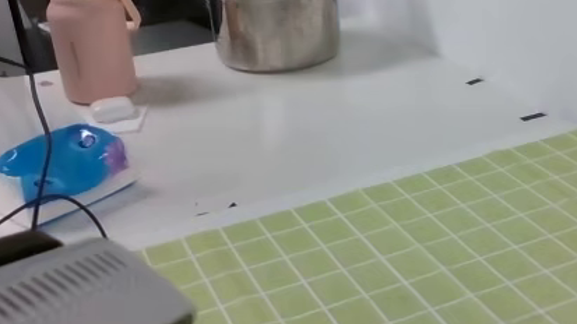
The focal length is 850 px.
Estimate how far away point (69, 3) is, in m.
1.16
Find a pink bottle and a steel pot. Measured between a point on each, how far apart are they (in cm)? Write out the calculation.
Pink bottle: pixel (92, 30), depth ≈ 117.6 cm
Steel pot: pixel (273, 6), depth ≈ 124.5 cm
Difference across the image ≈ 24.6 cm
Depth difference = 124.5 - 117.6 = 6.9 cm
Straight-line distance = √(difference across the image² + depth difference²) = √(24.6² + 6.9²) = 25.5 cm
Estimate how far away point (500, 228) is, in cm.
83.2
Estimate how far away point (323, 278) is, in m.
0.77
